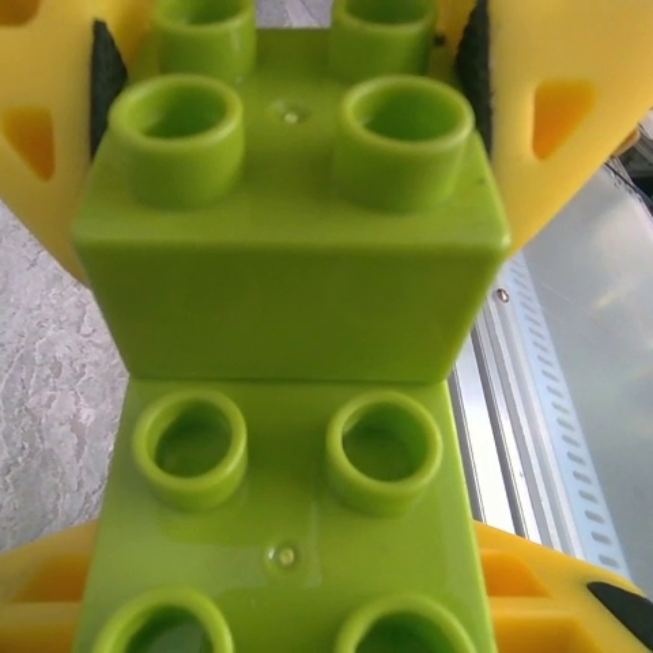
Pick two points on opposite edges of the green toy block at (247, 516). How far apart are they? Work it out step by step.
Physical size: about 3.3 cm
Edges: (101, 516), (470, 516)
Size in the image = 470 - 101 = 369 px
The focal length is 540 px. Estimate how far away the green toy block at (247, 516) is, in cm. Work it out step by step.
Distance from the camera = focal length * physical size / size in the image = 540 * 3.3 / 369 = 4.8 cm
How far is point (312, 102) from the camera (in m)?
0.04
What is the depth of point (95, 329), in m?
0.17
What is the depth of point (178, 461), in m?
0.05
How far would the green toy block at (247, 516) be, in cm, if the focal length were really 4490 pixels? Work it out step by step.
Distance from the camera = focal length * physical size / size in the image = 4490 * 3.3 / 369 = 40.2 cm
